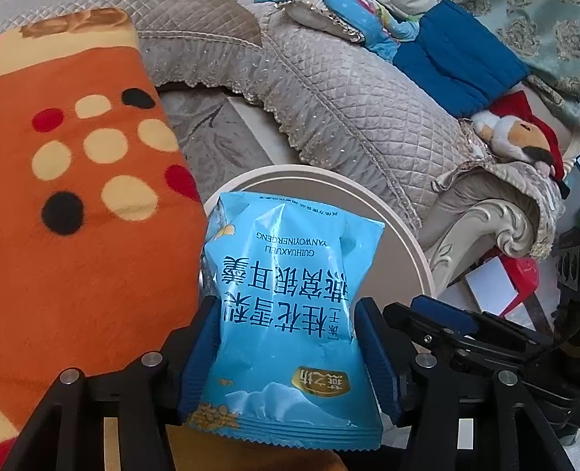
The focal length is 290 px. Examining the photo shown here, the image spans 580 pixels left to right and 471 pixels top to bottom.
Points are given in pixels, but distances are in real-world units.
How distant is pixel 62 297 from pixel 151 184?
0.09 metres

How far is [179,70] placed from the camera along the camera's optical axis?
33.54 inches

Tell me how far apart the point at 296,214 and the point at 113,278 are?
0.10 meters

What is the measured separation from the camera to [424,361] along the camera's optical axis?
7.5 centimetres

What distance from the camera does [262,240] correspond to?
12.3 centimetres

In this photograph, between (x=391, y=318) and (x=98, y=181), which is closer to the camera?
(x=98, y=181)

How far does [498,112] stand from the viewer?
0.76 metres

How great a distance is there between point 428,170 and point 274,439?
0.62 m

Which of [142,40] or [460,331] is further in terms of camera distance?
[142,40]

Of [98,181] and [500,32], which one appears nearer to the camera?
[98,181]

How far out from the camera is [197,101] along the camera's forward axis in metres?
0.97

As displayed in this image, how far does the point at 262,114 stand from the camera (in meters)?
1.03

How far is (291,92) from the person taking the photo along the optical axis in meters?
0.85

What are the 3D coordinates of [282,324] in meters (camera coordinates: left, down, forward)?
(0.003, 0.034, 0.107)

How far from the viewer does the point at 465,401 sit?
0.06 metres

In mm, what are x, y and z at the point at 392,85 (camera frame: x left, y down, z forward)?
(-270, -395, 668)

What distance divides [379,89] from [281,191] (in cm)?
52.3

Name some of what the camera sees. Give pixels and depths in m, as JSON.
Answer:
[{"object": "blue snack packet", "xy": [292, 309], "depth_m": 0.111}]
